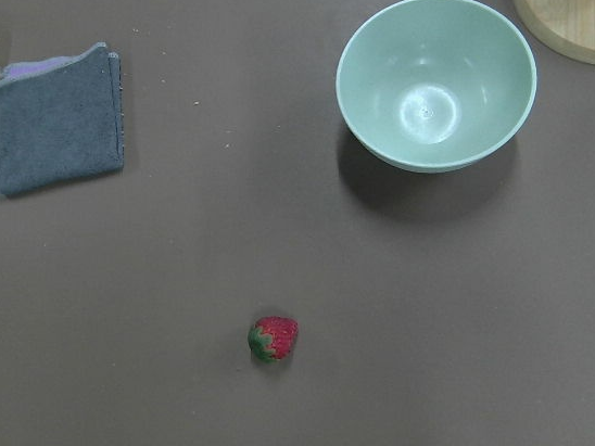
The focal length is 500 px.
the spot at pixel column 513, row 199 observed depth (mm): 371
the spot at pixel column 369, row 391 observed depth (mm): 354
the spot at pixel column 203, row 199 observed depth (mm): 413
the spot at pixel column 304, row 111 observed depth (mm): 418
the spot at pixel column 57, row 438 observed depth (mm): 383
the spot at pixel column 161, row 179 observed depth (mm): 425
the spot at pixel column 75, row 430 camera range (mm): 383
